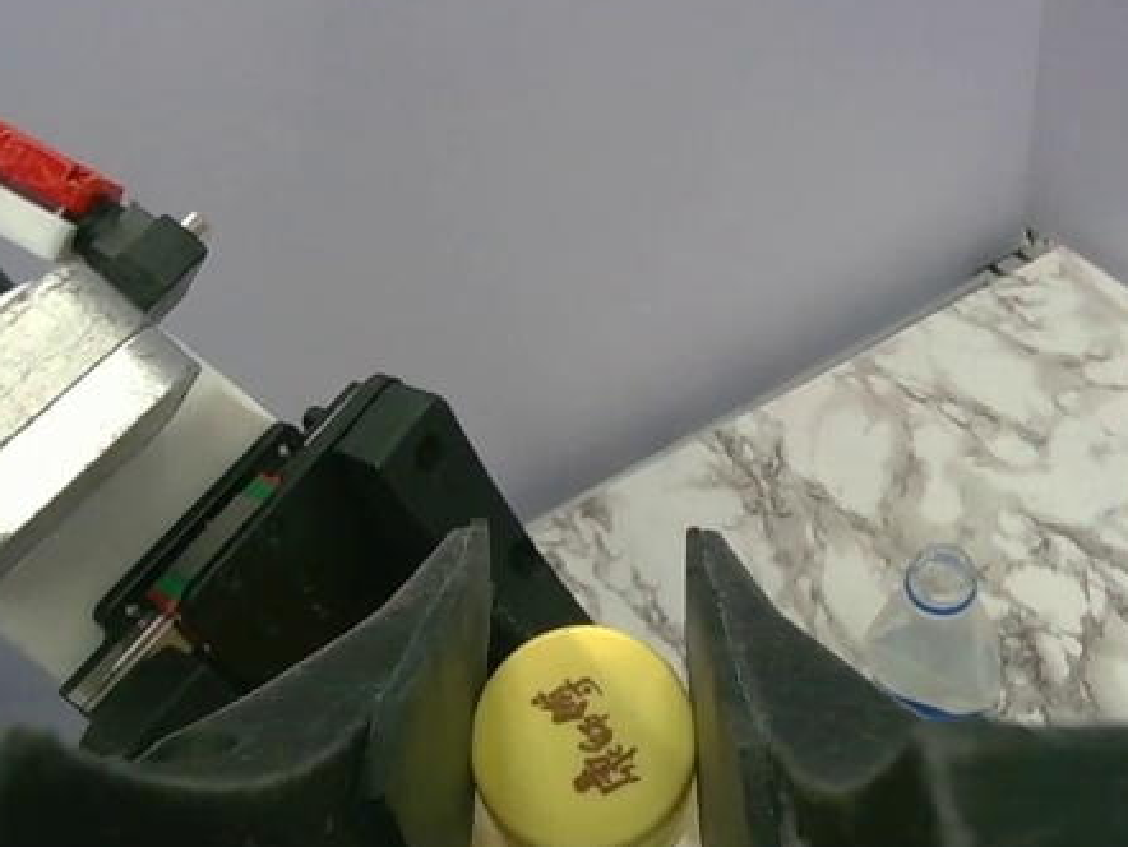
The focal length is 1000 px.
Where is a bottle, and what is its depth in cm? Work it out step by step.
Location: (932, 644)
Opposite edges: (868, 632), (994, 632)
Size in the image = 994 − 868 = 126 px
Physical size ≈ 5.9 cm
Depth = focal length × physical size ÷ size in the image = 1000 × 5.9 ÷ 126 = 46.8 cm
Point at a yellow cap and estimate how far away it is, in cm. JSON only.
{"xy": [583, 733], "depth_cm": 11.5}
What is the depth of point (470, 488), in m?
0.201
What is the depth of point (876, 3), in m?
0.701
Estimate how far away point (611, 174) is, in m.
0.680
